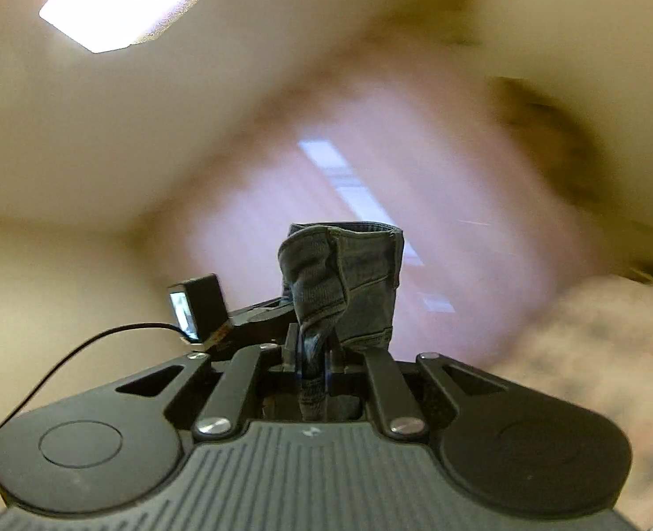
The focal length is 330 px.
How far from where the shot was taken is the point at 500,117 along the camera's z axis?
64.91 inches

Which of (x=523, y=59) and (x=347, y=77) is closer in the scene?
(x=523, y=59)

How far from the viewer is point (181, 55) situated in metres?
1.24

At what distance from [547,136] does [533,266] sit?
30.79 inches

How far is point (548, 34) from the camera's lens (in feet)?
3.69

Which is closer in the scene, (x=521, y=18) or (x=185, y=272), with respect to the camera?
(x=521, y=18)

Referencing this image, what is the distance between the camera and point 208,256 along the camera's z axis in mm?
2159

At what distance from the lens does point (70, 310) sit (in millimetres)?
1450

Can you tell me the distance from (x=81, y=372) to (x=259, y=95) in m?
1.96

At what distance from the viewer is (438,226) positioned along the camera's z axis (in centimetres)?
187.1

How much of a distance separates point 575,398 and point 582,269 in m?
1.32

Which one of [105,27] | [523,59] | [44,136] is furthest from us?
[523,59]

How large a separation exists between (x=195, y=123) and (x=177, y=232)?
0.82m

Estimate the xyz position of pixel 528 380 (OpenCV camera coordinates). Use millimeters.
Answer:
(784, 451, 1044)

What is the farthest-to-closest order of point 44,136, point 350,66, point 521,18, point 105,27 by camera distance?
point 350,66, point 521,18, point 44,136, point 105,27

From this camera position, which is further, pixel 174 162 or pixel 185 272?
pixel 185 272

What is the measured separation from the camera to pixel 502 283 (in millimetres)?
1793

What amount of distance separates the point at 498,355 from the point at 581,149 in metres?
1.32

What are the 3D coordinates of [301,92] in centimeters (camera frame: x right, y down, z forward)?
(-16.4, -116.7, 200.9)

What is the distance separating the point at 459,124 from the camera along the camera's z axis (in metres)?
1.82

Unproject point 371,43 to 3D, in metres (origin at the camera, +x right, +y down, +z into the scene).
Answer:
(0.330, -1.531, 1.903)

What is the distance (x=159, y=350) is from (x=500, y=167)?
241.2 cm

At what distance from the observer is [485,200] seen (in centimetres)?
180.9
